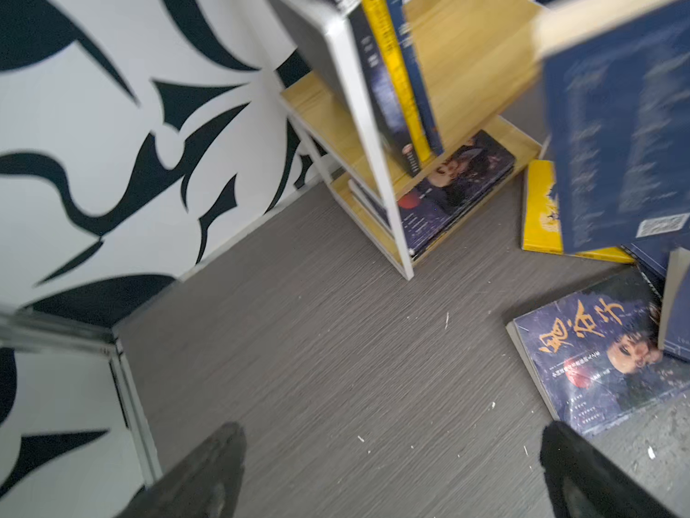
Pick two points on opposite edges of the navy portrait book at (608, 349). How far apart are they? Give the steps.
Physical size ≈ 17.2 cm
Endpoints: (536, 385), (655, 327)
Size in the image = sqrt((655 - 536)^2 + (385 - 327)^2) = 132 px
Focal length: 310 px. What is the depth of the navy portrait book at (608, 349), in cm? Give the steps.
Depth = focal length * physical size / size in the image = 310 * 17.2 / 132 = 40.4 cm
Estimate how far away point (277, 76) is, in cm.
44.7
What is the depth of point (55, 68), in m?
0.308
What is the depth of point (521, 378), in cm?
40.8
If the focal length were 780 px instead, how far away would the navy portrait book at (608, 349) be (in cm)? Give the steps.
Depth = focal length * physical size / size in the image = 780 * 17.2 / 132 = 101.6 cm
